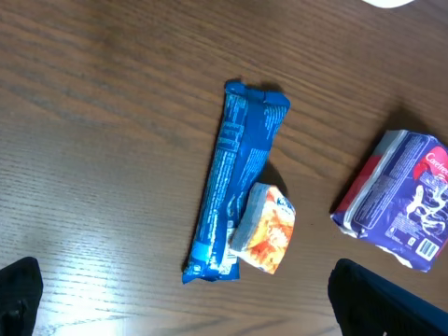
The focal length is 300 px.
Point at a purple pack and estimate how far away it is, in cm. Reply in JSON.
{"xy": [406, 204], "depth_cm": 31.4}
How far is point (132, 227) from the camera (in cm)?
28.9
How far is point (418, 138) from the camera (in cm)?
31.4
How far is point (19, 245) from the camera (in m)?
0.264
